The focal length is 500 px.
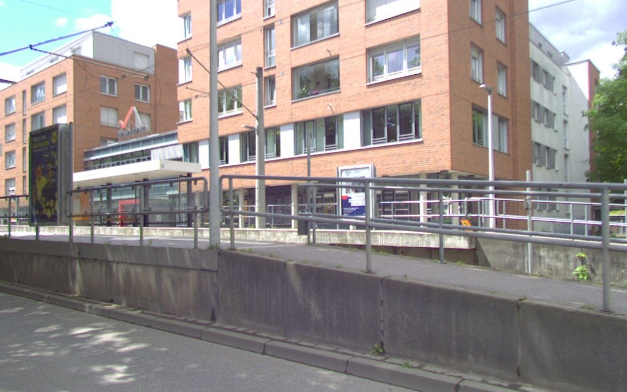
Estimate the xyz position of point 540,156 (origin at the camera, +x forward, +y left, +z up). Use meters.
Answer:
(36.78, -15.98, 2.72)

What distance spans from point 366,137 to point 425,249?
37.1 feet

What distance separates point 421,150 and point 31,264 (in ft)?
54.6

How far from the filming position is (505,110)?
2740cm

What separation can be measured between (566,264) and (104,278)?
386 inches

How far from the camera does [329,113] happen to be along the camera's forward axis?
82.9ft

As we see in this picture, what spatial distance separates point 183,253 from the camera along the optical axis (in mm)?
6460

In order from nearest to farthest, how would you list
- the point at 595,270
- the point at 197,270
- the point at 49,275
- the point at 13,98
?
1. the point at 197,270
2. the point at 49,275
3. the point at 595,270
4. the point at 13,98

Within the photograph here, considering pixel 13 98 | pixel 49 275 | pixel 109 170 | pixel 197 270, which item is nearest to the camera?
pixel 197 270

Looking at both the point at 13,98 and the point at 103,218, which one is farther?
the point at 13,98

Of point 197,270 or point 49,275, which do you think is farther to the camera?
point 49,275

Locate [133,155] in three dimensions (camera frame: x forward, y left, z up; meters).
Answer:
(37.52, 13.70, 3.04)

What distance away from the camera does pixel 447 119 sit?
21.6 m

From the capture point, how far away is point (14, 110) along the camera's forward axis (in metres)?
50.3

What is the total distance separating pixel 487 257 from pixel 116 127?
40278mm

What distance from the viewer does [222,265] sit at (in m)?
6.04

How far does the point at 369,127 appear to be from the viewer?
80.0ft

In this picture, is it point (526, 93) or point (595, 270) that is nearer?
point (595, 270)

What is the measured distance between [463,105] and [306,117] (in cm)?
770

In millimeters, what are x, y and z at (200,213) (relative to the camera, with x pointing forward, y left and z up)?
(6505, 1487, -224)

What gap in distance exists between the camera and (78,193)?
28.1ft

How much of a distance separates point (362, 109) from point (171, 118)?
30.8 m

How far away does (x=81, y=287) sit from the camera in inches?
319
